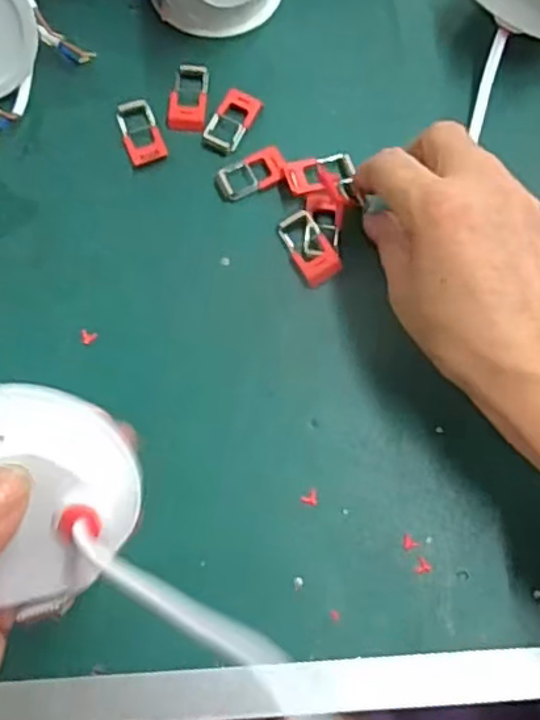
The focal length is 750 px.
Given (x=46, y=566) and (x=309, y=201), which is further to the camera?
(x=309, y=201)

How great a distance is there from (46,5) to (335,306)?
222 mm

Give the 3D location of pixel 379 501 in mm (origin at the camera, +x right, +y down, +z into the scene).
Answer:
(48, 63, 332)

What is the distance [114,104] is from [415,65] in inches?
6.29

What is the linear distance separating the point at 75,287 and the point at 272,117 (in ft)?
0.44

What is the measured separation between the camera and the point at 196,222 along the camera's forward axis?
366mm

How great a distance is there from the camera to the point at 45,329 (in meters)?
0.35

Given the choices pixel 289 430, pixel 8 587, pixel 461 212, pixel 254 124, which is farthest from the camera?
pixel 254 124

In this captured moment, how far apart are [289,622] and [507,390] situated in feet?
0.43

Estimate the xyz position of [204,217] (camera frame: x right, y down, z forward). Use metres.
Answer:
(-0.032, -0.070, 0.367)

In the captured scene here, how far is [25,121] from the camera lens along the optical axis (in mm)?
375

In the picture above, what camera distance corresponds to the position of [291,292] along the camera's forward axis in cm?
35.8

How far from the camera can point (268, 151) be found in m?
0.37

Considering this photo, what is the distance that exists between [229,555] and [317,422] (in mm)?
71

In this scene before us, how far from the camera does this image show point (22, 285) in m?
0.35

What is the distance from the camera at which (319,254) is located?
0.36 metres

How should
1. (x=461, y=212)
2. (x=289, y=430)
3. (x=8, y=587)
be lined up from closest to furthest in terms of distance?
(x=8, y=587)
(x=461, y=212)
(x=289, y=430)

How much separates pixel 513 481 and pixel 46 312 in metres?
0.23

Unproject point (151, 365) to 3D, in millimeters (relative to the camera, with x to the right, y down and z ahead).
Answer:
(-55, 3, 347)

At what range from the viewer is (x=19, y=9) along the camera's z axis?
1.159 ft

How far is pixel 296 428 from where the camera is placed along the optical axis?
0.34m

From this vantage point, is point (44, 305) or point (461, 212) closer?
point (461, 212)

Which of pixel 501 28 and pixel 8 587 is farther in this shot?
pixel 501 28
